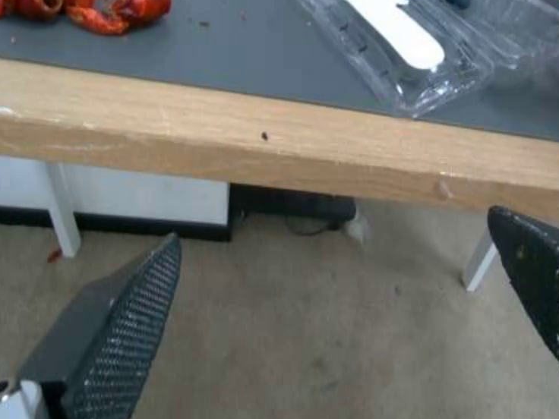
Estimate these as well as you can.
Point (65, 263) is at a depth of 109 centimeters.
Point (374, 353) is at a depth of 101 centimeters.
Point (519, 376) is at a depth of 103 centimeters.
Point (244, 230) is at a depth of 123 centimeters.
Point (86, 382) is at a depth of 7 centimeters.
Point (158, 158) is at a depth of 22 centimeters.
